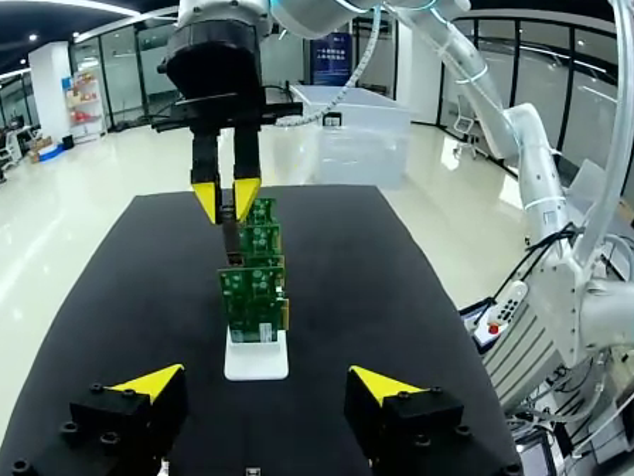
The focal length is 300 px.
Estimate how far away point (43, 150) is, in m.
4.184
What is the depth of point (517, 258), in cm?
172.3
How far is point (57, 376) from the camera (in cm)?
32.8
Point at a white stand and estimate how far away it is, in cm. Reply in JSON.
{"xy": [248, 360], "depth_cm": 36.7}
